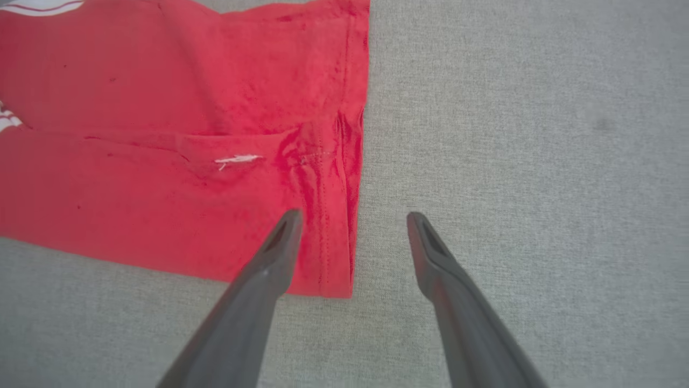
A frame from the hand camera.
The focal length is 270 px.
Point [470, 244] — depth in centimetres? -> 16.7
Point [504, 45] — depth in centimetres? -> 20.2
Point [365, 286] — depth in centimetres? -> 16.5
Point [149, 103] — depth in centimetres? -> 20.5
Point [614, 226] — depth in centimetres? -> 16.6
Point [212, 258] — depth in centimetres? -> 17.5
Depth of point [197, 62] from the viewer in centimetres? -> 20.9
